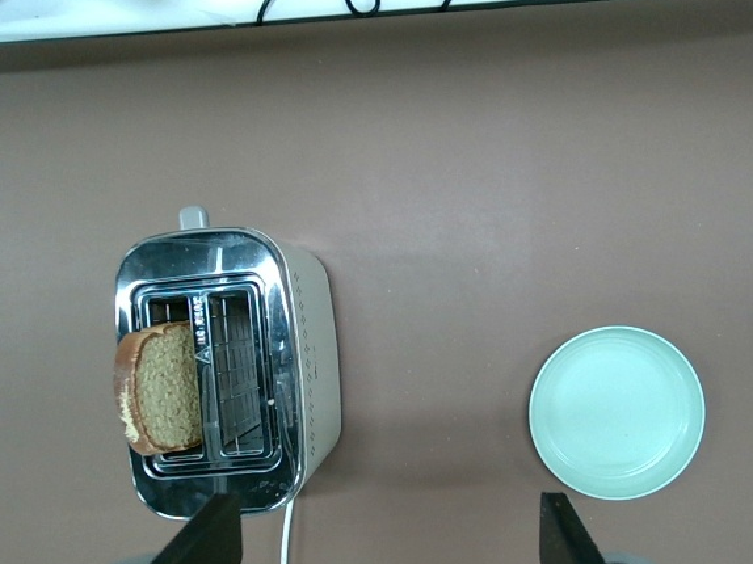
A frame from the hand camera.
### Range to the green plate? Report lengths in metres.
0.590 meters

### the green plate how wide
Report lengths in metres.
0.201 meters

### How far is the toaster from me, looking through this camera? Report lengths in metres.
0.450 meters

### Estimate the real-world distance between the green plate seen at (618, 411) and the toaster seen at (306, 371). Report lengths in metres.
0.365 meters

